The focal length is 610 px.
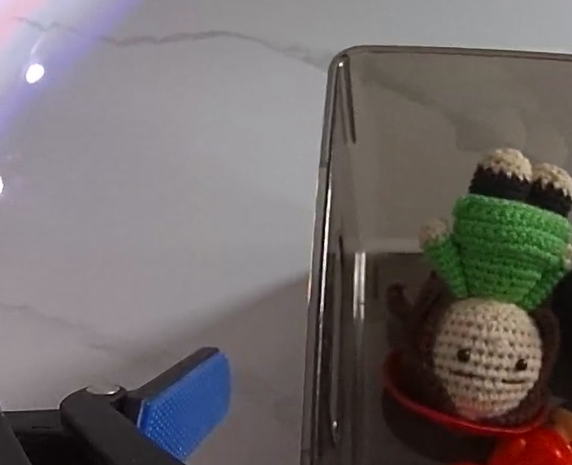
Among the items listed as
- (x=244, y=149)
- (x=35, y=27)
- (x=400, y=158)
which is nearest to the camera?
(x=400, y=158)

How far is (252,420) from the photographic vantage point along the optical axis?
0.303 meters

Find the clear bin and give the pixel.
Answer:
(328, 192)

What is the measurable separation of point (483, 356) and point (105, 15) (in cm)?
40.8

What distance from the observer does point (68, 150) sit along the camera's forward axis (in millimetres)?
407

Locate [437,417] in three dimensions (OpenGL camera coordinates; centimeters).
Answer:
(6.0, -7.7, -23.7)

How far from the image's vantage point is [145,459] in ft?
0.269

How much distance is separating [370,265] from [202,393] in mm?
216

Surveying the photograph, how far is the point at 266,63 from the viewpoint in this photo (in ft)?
1.388

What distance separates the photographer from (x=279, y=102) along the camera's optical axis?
404 mm

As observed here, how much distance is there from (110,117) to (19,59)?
0.129 m

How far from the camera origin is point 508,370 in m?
0.236

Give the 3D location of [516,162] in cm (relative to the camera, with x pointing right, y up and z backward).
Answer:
(9.9, 3.0, -24.8)

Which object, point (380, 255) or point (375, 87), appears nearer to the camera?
point (375, 87)

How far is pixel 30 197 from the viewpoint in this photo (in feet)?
1.286

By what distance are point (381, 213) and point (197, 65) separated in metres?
0.202

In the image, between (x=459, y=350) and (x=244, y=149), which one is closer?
(x=459, y=350)

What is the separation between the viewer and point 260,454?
0.294 m
